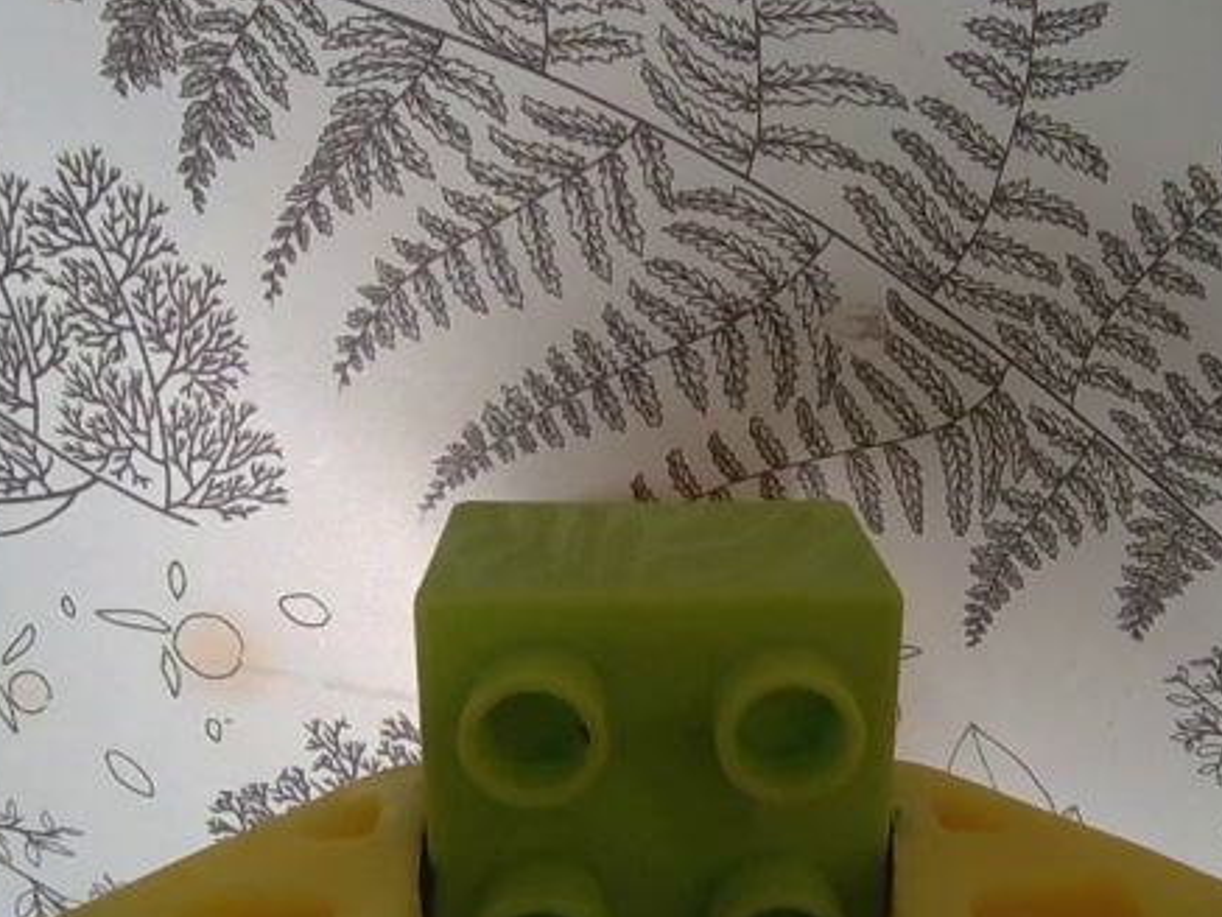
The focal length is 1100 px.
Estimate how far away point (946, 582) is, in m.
0.130
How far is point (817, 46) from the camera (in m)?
0.116
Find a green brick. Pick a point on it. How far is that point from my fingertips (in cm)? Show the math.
Where the fingertips would meet: pixel (651, 823), depth: about 9.3 cm
Green brick: pixel (658, 686), depth: about 7.2 cm
Ahead = object depth - fingertip depth = 7.2 - 9.3 = -2.1 cm
Right of the fingertips: about 0.0 cm
Down from the fingertips: about -1.7 cm
Distance = sqrt(ahead^2 + right^2 + down^2) = sqrt((-2.1)^2 + 0.0^2 + (-1.7)^2) = 2.7 cm
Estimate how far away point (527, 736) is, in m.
0.073
